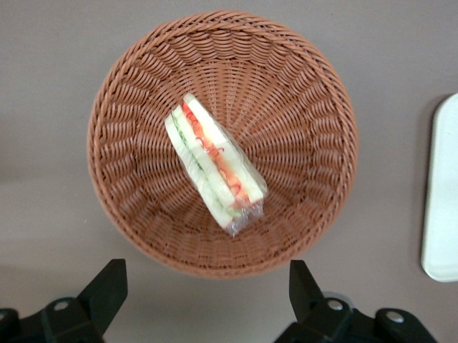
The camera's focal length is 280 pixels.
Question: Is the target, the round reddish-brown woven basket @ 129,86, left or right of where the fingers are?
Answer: left

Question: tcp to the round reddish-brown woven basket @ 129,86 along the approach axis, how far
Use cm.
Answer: 15.3cm

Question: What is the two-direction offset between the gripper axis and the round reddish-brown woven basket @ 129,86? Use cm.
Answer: 9.4cm left; 12.4cm up

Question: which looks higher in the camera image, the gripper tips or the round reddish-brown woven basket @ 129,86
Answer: the round reddish-brown woven basket @ 129,86

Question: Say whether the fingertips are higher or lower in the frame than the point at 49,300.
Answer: higher

